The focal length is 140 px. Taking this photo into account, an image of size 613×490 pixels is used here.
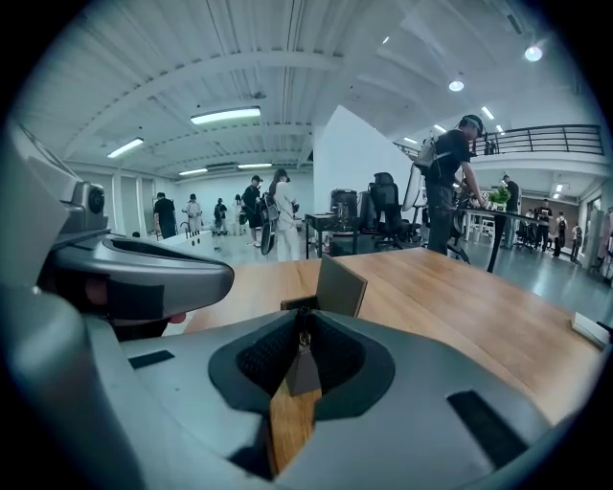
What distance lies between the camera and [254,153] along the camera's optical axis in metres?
3.929

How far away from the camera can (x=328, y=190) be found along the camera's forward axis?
10.102ft

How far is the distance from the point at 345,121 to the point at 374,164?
1.381 meters

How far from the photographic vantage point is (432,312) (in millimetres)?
243

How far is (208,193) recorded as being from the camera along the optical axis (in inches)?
165.00

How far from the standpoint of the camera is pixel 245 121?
2.342 meters

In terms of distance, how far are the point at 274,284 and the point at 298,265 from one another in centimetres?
15.2

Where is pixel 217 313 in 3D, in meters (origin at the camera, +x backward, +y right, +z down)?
(-0.281, -0.206, 0.167)

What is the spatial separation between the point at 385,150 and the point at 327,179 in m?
2.388

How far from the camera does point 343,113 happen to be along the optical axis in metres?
2.981

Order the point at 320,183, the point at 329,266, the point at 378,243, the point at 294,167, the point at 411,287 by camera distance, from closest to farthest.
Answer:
1. the point at 329,266
2. the point at 411,287
3. the point at 378,243
4. the point at 320,183
5. the point at 294,167

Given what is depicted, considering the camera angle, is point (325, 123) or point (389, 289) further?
point (325, 123)

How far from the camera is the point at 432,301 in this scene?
27.6 centimetres

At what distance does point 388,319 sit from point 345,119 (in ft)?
14.466

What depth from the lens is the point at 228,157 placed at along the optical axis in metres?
3.825

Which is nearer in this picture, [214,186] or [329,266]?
[329,266]

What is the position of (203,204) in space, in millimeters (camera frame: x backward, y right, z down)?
(-4220, -3536, -1261)

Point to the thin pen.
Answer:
[303, 340]
